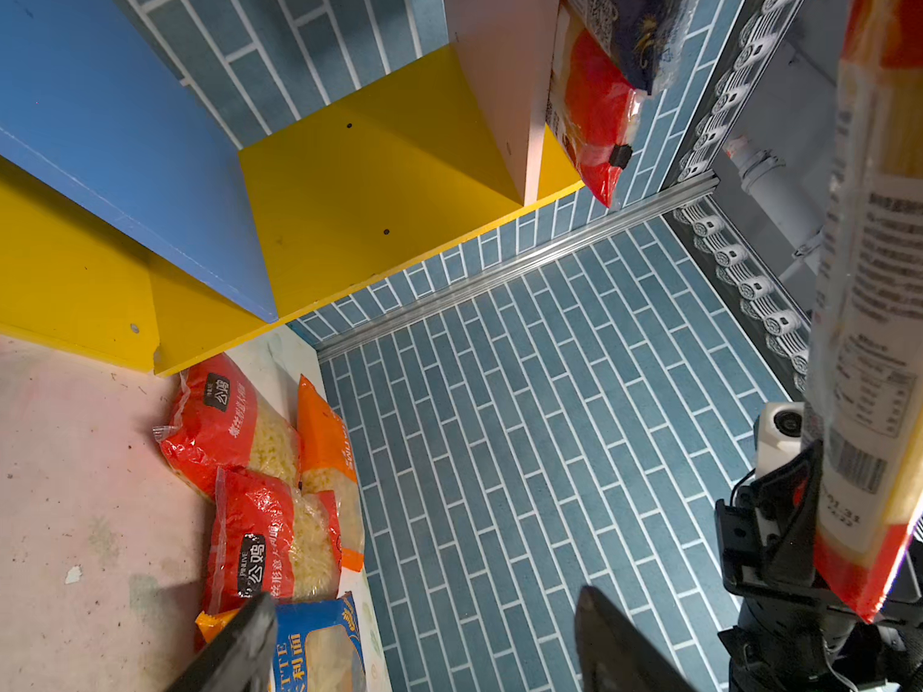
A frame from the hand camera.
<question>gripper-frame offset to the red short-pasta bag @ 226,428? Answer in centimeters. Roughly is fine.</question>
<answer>left 20 cm, down 15 cm, forward 30 cm</answer>
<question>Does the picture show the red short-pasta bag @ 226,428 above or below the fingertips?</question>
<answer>above</answer>
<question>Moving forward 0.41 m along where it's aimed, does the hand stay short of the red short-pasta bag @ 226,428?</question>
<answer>no</answer>
